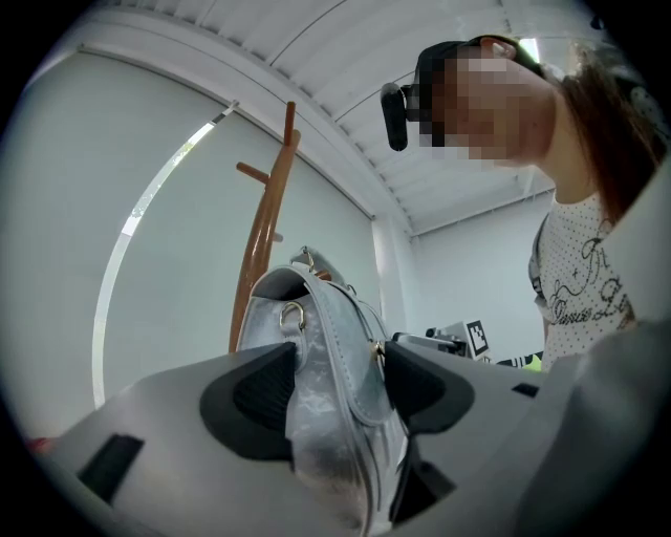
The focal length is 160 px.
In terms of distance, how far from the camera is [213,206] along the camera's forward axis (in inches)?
21.55

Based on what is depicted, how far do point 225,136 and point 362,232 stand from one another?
4.546 feet

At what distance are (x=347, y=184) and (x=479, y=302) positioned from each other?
2.37m

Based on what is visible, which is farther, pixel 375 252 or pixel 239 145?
pixel 375 252

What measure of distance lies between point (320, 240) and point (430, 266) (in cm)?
206.5

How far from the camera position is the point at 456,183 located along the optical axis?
1.70m

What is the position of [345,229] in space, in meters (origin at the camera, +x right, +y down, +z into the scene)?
(0.071, -0.334, 1.369)

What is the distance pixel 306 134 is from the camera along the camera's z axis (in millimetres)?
1025

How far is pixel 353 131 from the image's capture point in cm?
121.1

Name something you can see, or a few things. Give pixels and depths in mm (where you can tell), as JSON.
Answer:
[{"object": "backpack", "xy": [325, 389]}, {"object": "coat rack", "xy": [259, 242], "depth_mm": 191}]

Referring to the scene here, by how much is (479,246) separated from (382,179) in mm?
1828

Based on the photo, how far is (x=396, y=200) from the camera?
80.42 inches

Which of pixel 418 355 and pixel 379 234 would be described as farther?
pixel 379 234

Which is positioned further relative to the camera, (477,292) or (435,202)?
(435,202)

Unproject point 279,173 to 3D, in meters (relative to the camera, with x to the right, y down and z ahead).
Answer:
(-0.099, -0.160, 0.240)

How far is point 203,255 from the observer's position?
0.49 meters

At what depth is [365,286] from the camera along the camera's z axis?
1.38 metres

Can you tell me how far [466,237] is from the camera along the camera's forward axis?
210.4cm
